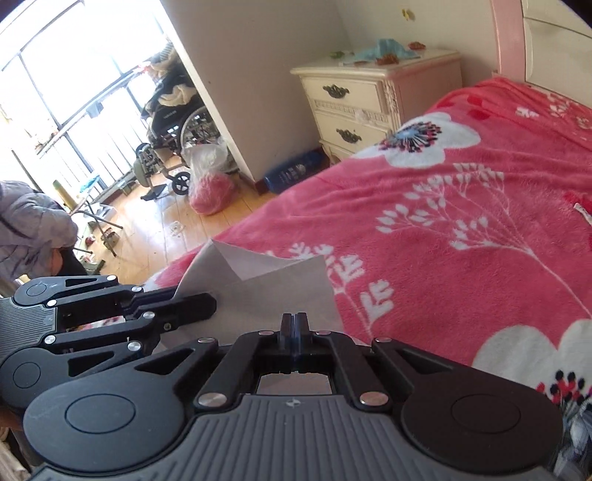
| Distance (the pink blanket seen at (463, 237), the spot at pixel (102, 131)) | 298 cm |
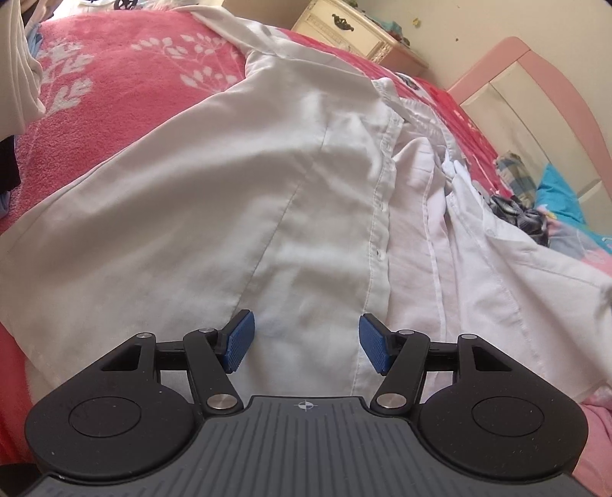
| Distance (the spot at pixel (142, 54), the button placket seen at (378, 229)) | 30 cm |
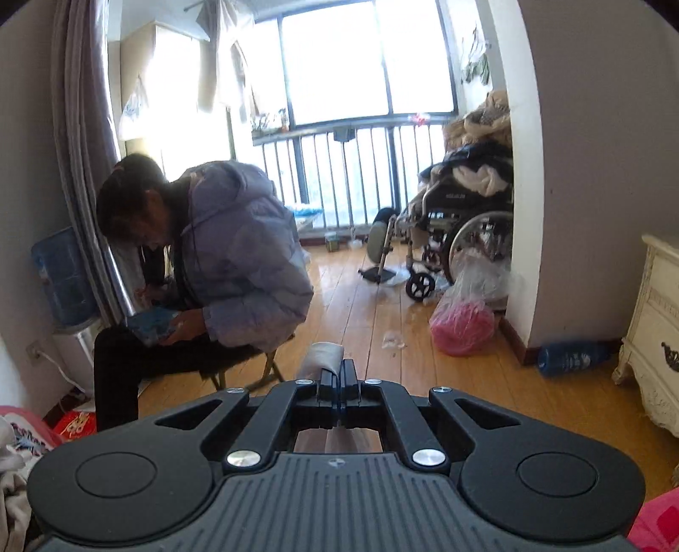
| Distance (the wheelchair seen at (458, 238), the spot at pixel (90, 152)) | 153 cm |
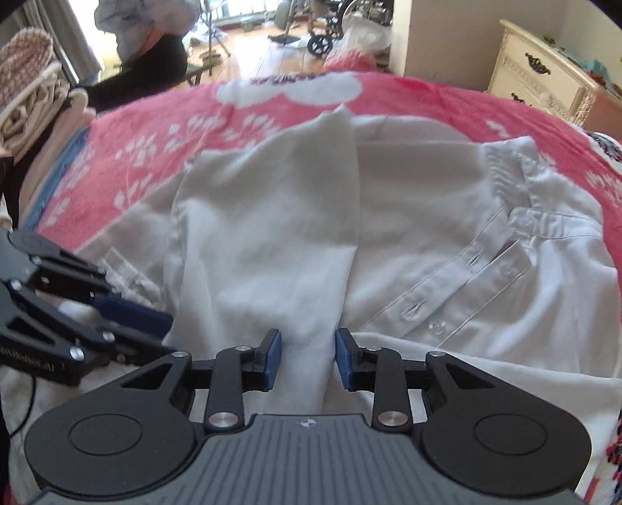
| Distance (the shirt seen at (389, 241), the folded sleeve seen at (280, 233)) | 8 cm |
